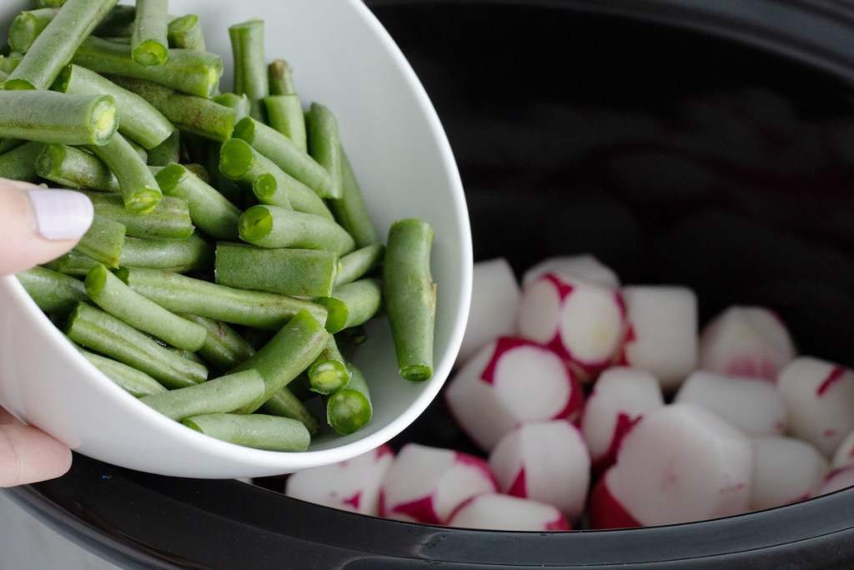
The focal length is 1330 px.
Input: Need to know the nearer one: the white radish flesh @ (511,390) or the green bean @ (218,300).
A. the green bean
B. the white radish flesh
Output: A.
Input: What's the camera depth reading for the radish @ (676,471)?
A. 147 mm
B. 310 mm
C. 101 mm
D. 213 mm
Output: B.
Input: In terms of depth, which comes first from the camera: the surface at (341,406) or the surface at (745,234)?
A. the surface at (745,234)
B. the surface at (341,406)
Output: B.
